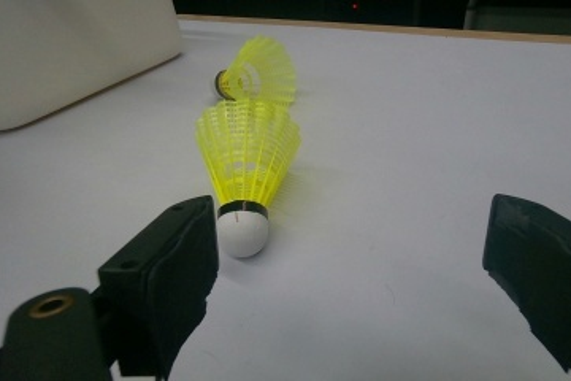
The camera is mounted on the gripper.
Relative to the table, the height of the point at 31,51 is 6.0 centimetres.
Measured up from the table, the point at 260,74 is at 2.7 centimetres.
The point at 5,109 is 2.3 centimetres above the table.
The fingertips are 6.4 centimetres off the table.
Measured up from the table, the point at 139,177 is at 0.0 centimetres.
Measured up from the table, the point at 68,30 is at 6.7 centimetres.
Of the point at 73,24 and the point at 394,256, the point at 73,24 is higher.
